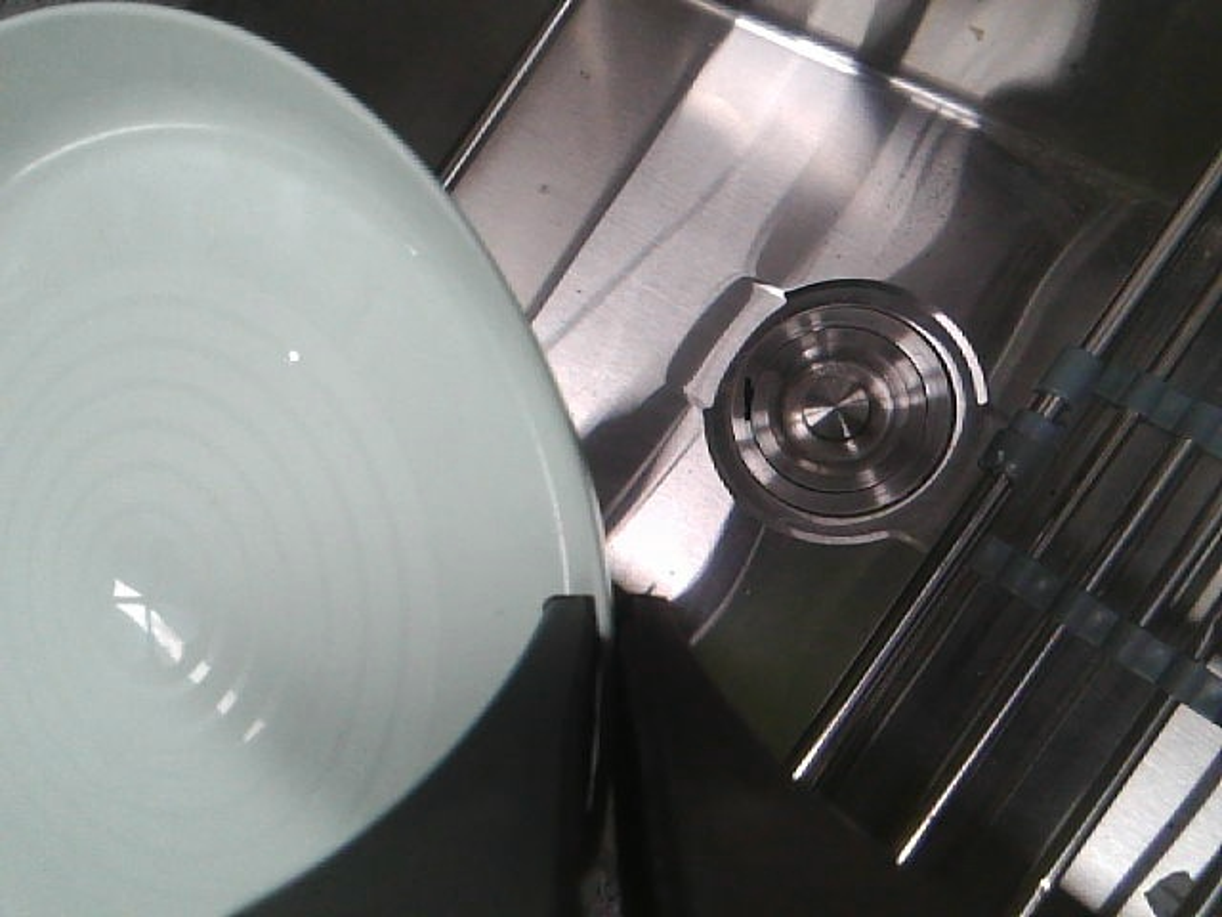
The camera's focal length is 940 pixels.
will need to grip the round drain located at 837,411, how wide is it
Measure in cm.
11.4 centimetres
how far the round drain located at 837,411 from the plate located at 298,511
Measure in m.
0.356 metres
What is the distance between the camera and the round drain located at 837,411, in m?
0.464 metres
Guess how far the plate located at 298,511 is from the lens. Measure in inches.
5.8 inches
